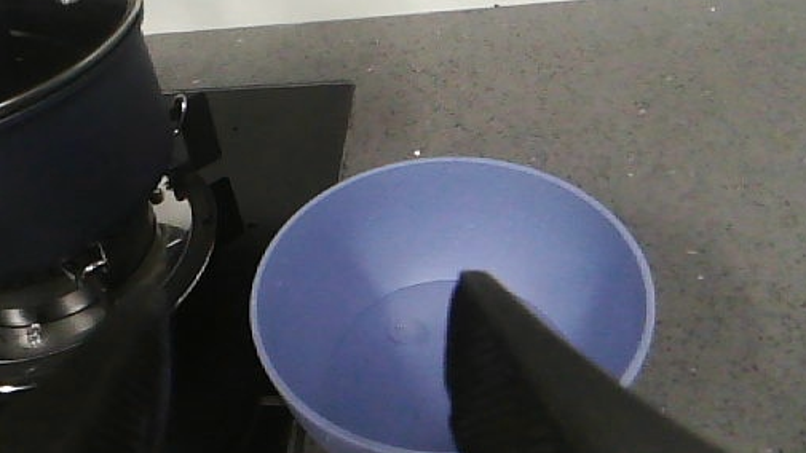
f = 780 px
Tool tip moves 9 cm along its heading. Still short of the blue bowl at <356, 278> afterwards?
yes
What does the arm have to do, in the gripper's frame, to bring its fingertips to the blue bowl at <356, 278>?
right: 2.4 cm, then down: 12.9 cm, then forward: 22.2 cm
